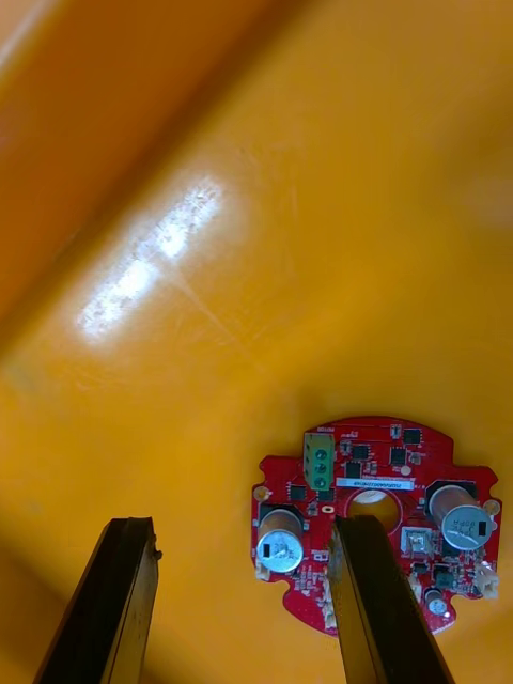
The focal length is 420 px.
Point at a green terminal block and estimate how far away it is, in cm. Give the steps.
Pixel: (317, 452)
Opposite edges: (319, 433), (319, 490)
Span in pixels = 490 - 433 = 57 px
Physical span ≈ 2.0 cm
Distance from the camera = focal length * physical span / span in pixels = 420 * 2.0 / 57 = 14.7 cm
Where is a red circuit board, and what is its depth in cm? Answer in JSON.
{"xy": [412, 485], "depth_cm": 15.4}
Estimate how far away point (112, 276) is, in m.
0.153
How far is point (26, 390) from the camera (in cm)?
16.9
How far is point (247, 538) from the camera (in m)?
0.175
